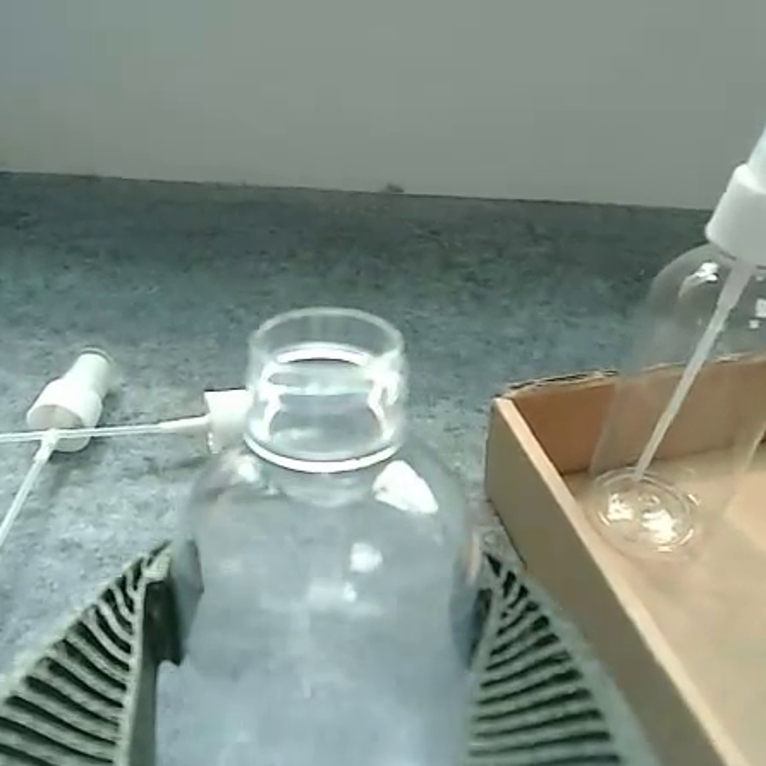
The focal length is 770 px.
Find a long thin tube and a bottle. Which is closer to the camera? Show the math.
Long thin tube: pixel (48, 445), depth ≈ 27.3 cm
Bottle: pixel (323, 686), depth ≈ 10.7 cm
Comparison: 10.7 < 27.3
Closer to the camera: bottle
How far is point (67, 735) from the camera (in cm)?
8.5
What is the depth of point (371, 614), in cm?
10.4
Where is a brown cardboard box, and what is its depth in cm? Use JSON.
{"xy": [717, 643], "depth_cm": 22.4}
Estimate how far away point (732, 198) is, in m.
0.184
